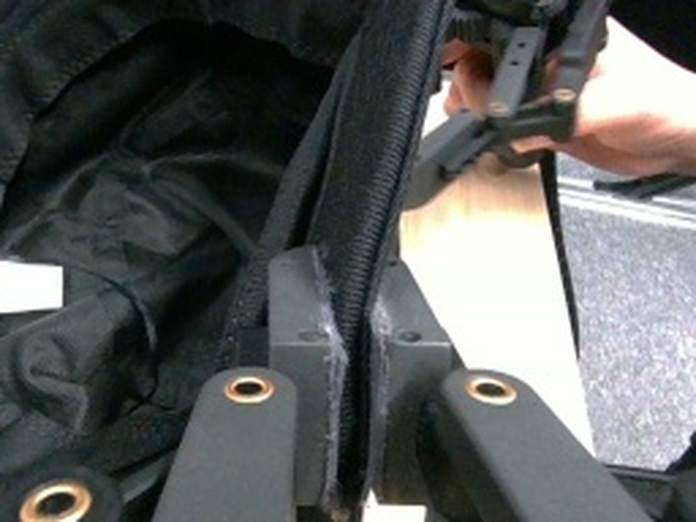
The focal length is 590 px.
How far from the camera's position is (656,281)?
52.10 inches

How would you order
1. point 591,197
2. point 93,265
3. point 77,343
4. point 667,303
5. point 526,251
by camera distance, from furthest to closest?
point 591,197 → point 667,303 → point 526,251 → point 93,265 → point 77,343

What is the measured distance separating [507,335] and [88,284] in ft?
0.63

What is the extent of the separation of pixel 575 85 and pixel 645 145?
0.308ft

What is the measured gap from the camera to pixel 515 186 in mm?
353

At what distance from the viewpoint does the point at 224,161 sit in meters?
0.28

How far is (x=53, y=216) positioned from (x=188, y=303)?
0.08 m

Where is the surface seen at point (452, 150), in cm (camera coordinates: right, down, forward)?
(3.8, -4.1, 22.4)

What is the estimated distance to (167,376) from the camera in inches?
9.58

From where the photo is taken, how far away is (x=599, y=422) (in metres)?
1.07

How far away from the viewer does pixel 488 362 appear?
10.58 inches

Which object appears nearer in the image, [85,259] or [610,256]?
[85,259]

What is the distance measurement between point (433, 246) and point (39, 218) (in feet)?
0.64

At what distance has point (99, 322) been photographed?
244mm

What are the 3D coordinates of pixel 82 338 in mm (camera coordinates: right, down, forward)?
(-112, 33, 238)

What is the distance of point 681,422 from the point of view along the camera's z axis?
3.651ft

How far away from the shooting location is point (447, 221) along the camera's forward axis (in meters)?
0.32

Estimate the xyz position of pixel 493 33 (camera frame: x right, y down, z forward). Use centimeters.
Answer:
(6.2, -9.8, 26.3)

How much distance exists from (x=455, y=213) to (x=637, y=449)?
2.989 ft

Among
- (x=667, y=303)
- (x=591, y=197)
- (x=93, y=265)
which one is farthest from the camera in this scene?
(x=591, y=197)

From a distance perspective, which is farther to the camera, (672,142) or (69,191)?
(672,142)

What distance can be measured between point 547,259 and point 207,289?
17.5 cm

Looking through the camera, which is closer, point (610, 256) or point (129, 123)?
point (129, 123)
